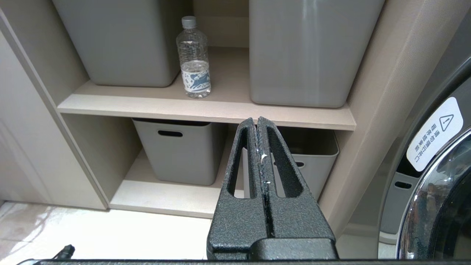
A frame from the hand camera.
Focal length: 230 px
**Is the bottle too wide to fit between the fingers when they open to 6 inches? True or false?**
False.

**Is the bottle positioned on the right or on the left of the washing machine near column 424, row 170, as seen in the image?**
Left.

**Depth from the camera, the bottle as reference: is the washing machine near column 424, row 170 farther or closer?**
Closer.

